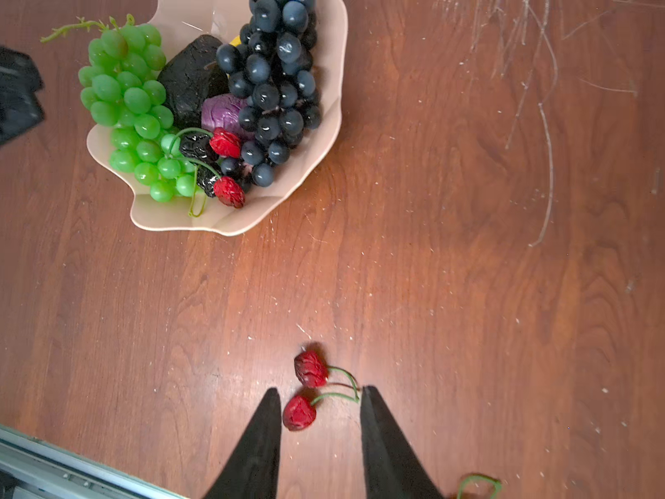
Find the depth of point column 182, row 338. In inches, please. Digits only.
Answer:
11.7
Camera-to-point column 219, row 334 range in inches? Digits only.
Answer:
11.4
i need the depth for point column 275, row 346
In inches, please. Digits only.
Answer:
10.9
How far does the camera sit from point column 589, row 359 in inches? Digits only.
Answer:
9.0
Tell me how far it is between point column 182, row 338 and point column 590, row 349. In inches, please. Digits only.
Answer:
14.5
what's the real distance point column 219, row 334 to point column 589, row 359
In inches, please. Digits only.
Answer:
12.7
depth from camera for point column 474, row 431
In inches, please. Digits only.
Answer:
9.4
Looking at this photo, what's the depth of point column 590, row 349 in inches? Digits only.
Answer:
9.0
